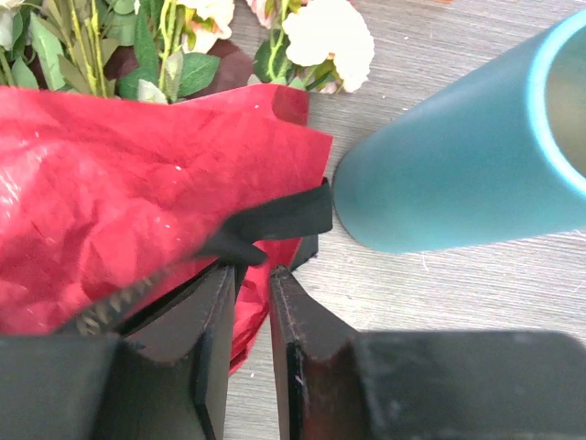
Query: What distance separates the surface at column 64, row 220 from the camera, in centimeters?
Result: about 14.3 cm
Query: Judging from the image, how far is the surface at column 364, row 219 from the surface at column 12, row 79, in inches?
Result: about 10.9 in
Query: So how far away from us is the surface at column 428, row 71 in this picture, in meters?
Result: about 0.359 m
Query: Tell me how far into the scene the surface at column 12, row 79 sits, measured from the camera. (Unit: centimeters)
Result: about 27.1 cm
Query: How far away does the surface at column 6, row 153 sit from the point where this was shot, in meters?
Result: about 0.131 m
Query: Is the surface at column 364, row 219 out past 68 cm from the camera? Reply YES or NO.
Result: NO
